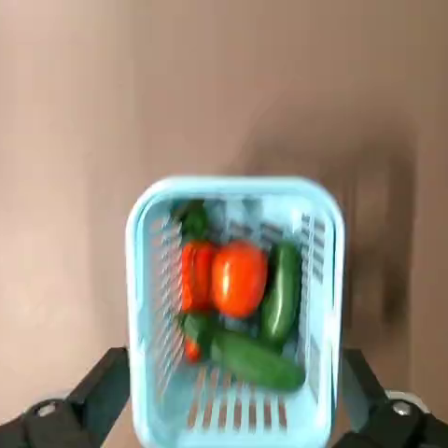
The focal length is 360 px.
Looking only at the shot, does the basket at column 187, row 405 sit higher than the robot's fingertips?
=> Nope
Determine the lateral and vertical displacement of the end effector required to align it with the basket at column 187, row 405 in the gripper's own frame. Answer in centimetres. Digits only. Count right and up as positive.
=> -7.3, -18.0
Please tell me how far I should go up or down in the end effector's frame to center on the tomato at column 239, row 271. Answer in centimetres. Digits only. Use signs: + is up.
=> -2.8
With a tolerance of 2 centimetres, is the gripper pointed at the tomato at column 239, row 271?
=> Nope
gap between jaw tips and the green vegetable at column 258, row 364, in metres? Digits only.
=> 0.291
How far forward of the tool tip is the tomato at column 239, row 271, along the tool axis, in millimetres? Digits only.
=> 260
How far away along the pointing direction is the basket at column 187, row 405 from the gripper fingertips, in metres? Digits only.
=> 0.237
